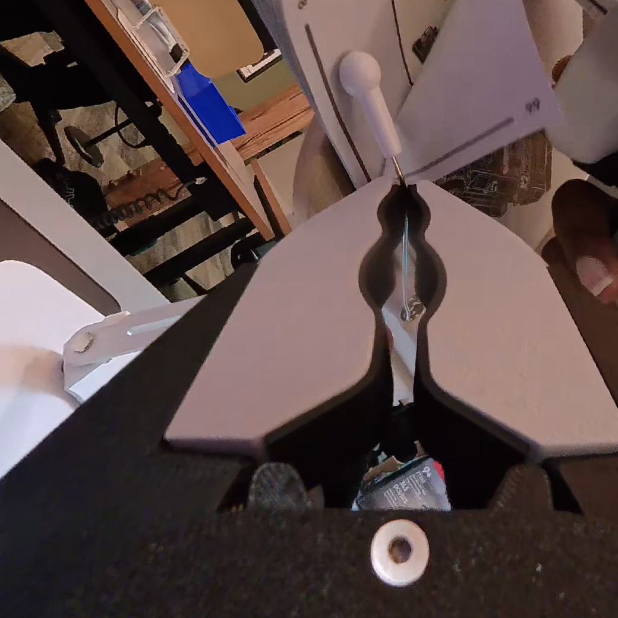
Input: what is distance of pixel (366, 84) to the camera
Output: 4.3 inches
Input: What's the range from the camera to pixel (283, 331)?
Output: 3.3 inches
Input: How far away from the viewer does pixel (380, 386) sit?
Output: 3.0 inches
Input: Range to pixel (104, 303)?
Output: 13.9 inches
Input: Distance of pixel (217, 459) from the lens?
Output: 2.7 inches
